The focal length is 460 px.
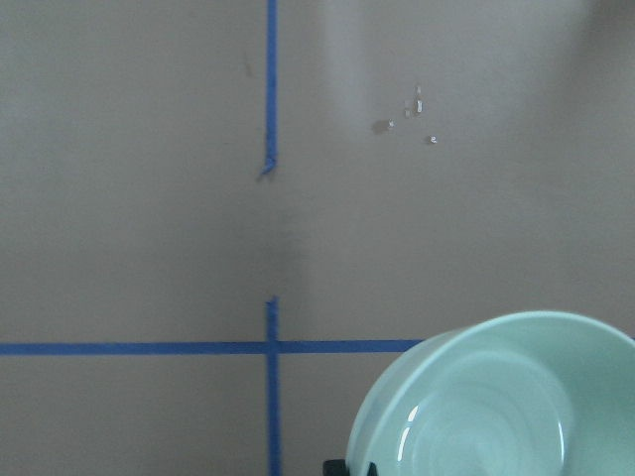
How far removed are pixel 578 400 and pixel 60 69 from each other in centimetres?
52.2

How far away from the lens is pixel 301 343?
386mm

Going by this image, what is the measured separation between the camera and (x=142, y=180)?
43.2 centimetres

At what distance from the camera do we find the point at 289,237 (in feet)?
1.354

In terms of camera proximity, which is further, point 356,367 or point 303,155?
point 303,155

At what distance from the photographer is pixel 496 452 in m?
0.204

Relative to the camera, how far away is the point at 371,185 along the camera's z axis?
424 mm

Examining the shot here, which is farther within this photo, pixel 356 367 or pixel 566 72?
pixel 566 72

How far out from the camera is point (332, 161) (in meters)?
0.432

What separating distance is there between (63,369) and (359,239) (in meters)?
0.274

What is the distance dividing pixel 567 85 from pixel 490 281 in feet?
0.709

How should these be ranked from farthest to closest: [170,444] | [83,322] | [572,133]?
[572,133] > [83,322] > [170,444]

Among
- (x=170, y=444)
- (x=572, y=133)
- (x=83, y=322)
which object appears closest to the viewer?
(x=170, y=444)

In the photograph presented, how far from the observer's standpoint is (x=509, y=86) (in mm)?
450

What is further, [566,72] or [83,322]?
[566,72]

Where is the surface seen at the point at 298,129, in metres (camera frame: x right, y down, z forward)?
(-0.019, -0.107, 0.443)

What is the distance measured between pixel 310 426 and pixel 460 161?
26.9 centimetres

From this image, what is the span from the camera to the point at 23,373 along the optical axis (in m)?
0.384

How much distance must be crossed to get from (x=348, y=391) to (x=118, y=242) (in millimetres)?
241

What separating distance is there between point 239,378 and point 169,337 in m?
0.070

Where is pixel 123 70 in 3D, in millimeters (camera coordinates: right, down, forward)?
(-197, -172, 466)

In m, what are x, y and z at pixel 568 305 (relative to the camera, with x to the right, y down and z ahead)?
(0.209, 0.055, 0.386)

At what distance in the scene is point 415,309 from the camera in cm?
39.0
